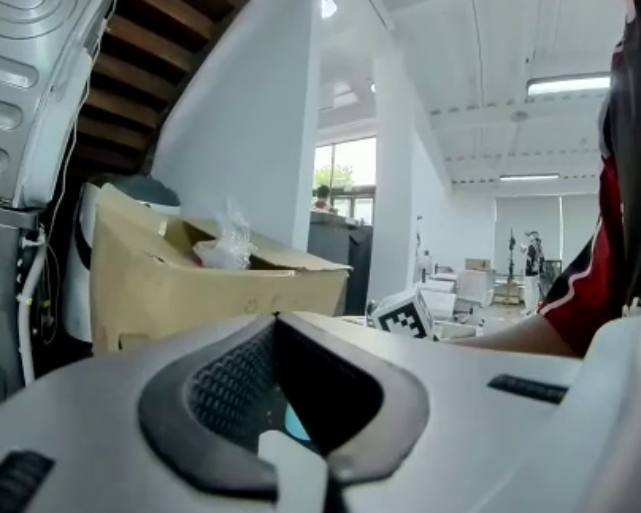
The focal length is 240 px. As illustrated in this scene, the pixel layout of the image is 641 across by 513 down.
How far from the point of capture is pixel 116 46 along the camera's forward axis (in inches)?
30.84

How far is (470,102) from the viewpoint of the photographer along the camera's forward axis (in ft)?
8.34

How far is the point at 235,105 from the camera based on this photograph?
1135 millimetres

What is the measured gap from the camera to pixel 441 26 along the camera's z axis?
1406mm

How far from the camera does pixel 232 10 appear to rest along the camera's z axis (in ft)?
3.08

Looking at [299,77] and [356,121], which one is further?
[356,121]

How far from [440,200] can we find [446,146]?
2.34 m

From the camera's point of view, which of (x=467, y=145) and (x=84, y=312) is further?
(x=467, y=145)

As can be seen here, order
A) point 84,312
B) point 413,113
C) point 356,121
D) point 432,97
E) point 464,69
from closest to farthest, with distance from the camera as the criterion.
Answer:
point 84,312 → point 413,113 → point 464,69 → point 432,97 → point 356,121

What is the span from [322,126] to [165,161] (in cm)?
231.9

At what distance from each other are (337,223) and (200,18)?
5.269 feet

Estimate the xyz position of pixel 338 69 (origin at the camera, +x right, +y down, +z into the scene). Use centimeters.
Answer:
(30.2, -206.7, 220.5)

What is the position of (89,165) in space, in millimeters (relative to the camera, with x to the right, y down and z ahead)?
(-2106, -738, 1454)

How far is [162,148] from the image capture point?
69.86 inches

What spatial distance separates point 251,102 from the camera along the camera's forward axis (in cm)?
105.9

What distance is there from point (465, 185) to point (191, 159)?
263.93 inches

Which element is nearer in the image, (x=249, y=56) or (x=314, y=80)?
(x=314, y=80)

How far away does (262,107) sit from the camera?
39.59 inches

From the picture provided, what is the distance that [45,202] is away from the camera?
0.35 m

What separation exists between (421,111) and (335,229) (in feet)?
7.09

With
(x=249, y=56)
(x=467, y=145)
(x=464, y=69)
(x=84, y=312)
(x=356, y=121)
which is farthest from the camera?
(x=467, y=145)

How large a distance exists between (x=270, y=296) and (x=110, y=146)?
2283 millimetres

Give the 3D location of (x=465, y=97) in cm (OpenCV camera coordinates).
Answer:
(193.0, -183.8, 245.9)
